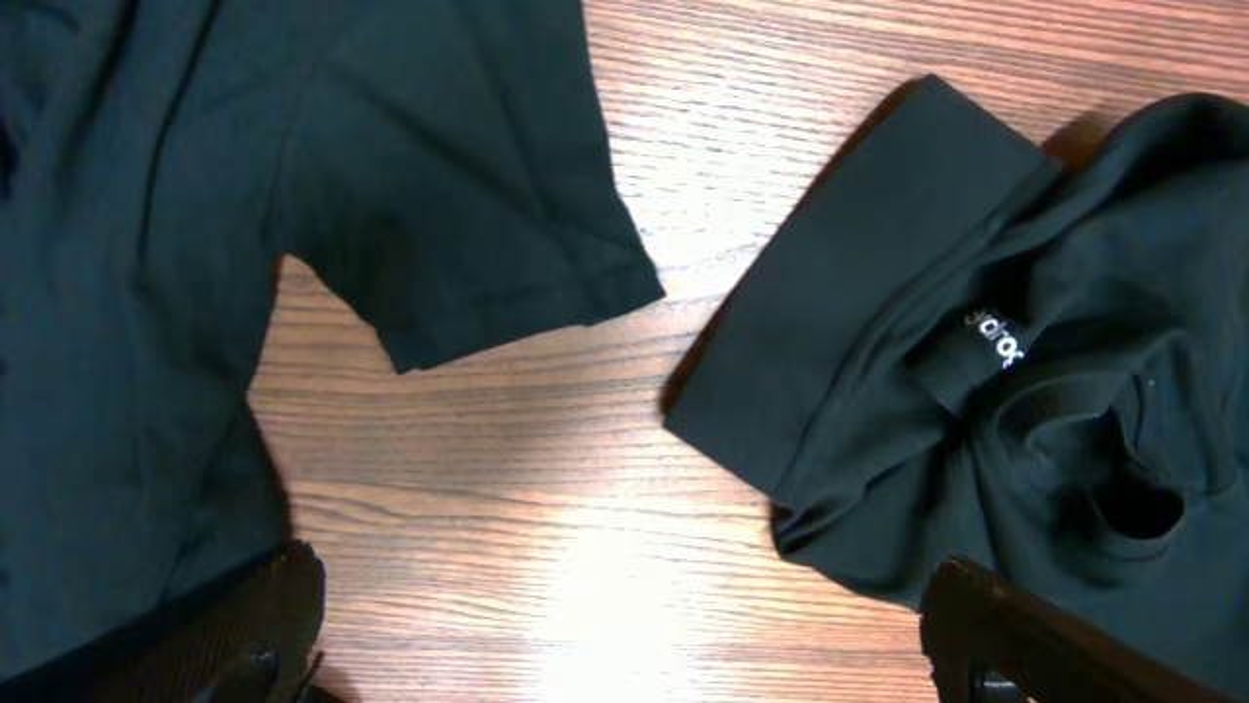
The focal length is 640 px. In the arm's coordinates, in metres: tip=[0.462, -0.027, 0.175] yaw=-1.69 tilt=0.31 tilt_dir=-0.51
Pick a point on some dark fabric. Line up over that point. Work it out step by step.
Dark fabric: pixel (965, 383)
Spot straight below the gripper: (574, 358)
Offset right in the image ≈ 0.155 m
Offset up in the image ≈ -0.005 m
Image right, in the arm's axes = (cos(yaw), sin(yaw)) = (cos(-1.69), sin(-1.69)) = (-0.119, -0.993)
Image up, in the arm's axes = (-sin(yaw), cos(yaw)) = (0.993, -0.119)
Move = offset right * image right + offset up * image up = 0.155 * (-0.119, -0.993) + (-0.005) * (0.993, -0.119) = (-0.023, -0.153) m
New position = tip + move = (0.462, -0.027) + (-0.023, -0.153) = (0.439, -0.180) m
Distance to move = sqrt((-0.023)^2 + (-0.153)^2) = 0.155 m
Lined up already (within 0.02 m)? 0.155 >= 0.02, so no
